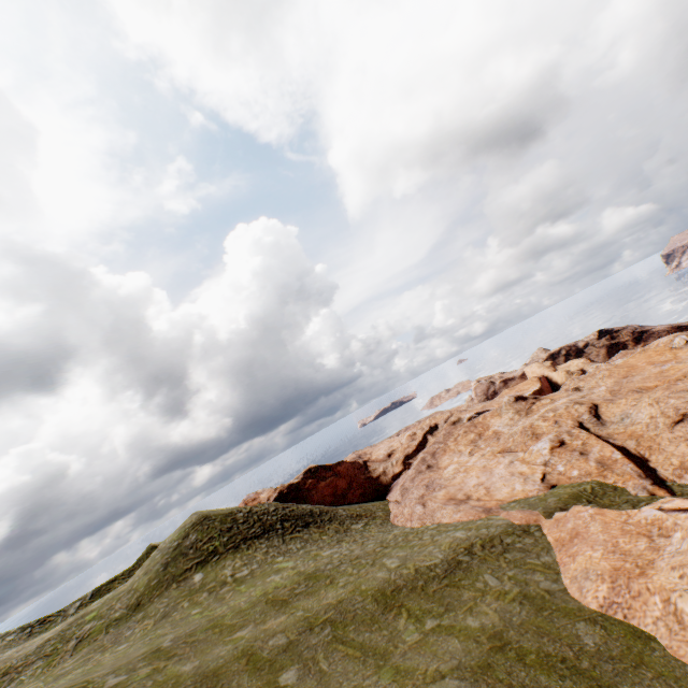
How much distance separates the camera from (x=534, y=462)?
32.0 metres

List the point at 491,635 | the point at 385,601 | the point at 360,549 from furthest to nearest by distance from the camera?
the point at 360,549 > the point at 385,601 > the point at 491,635

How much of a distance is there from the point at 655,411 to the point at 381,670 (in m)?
30.8

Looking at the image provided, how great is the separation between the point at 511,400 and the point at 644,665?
155 feet

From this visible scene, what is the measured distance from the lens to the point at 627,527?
16.1 m

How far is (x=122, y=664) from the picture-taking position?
17047mm

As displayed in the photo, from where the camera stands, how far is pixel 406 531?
97.1ft

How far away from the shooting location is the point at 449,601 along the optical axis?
52.9ft

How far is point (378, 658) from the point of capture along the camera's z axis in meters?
13.3

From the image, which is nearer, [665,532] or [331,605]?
[665,532]

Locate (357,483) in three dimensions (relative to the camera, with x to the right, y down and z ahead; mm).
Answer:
(2184, 22625, 55906)

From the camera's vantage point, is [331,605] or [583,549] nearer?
[583,549]

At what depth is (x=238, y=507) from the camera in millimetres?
44062

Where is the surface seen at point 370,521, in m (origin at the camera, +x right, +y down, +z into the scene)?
(2.81, 18.96, 36.66)

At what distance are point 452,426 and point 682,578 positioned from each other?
47941 millimetres

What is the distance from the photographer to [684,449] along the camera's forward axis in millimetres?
25297

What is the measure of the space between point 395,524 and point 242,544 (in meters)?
14.9

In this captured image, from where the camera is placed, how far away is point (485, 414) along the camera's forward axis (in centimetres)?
5859

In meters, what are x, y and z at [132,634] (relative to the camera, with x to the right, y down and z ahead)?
(-15.18, 20.90, 24.72)

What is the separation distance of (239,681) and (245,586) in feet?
43.7

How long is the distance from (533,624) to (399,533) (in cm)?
1773

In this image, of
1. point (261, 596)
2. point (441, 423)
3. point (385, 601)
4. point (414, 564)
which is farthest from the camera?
point (441, 423)

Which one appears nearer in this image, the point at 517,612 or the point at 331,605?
the point at 517,612
